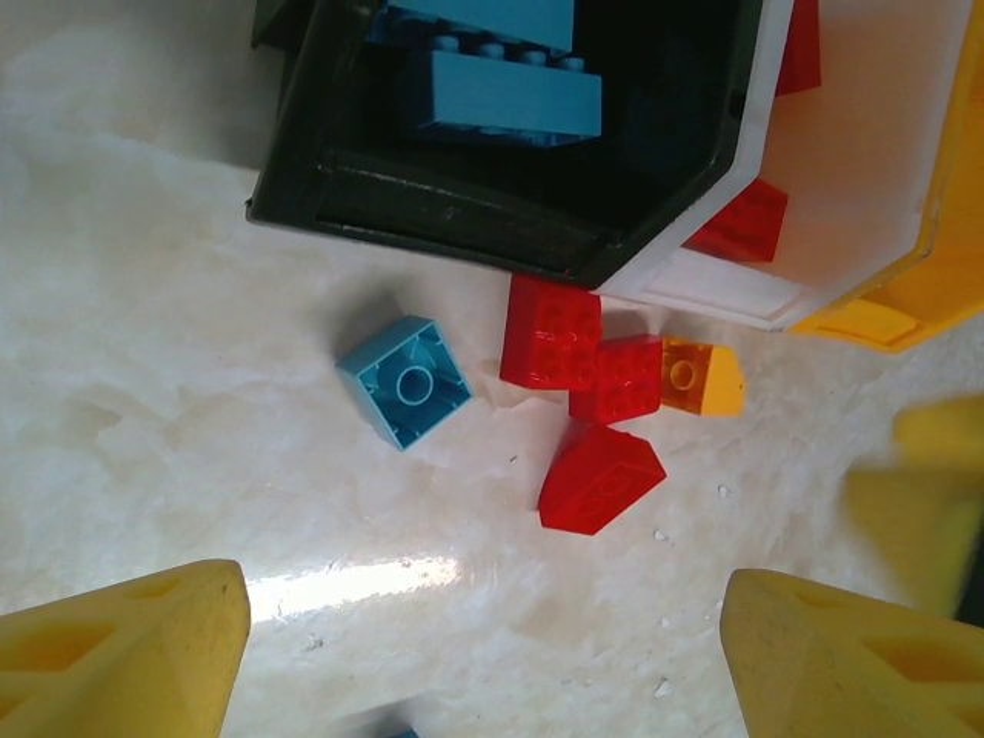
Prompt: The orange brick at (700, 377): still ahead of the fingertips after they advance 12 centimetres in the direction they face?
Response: Yes

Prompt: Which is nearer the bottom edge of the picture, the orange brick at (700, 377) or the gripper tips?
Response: The gripper tips

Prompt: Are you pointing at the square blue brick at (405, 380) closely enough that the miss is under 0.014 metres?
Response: No

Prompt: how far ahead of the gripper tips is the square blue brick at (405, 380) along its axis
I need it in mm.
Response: 111 millimetres

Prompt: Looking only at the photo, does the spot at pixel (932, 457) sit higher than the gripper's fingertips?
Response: Yes

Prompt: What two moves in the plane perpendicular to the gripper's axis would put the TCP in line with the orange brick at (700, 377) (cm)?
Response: 9.4 centimetres right and 4.5 centimetres down

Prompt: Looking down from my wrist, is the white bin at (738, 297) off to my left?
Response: No

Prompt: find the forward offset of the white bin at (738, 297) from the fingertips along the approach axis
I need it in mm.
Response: 171 millimetres

